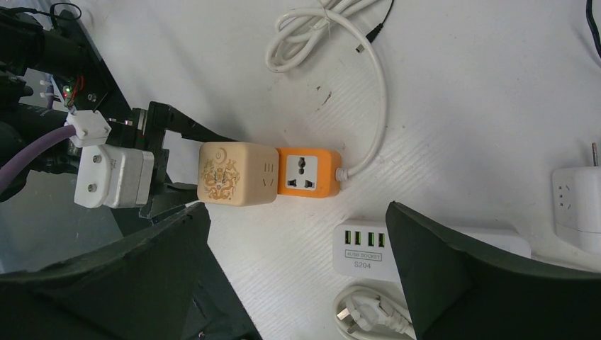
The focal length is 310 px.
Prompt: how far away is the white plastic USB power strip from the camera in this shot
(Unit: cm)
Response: 28.1

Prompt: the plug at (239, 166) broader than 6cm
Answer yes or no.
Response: yes

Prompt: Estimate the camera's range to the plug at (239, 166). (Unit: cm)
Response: 26.2

